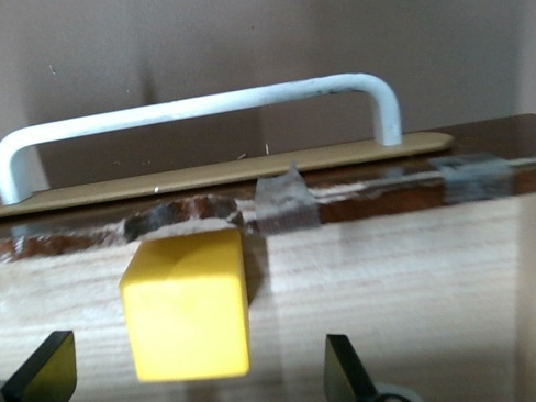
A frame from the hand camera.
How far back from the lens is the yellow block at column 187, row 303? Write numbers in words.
Eighteen centimetres
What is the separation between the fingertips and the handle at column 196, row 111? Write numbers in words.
Nine centimetres
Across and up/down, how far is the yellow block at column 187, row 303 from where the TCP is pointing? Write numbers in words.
Left: one centimetre and up: one centimetre
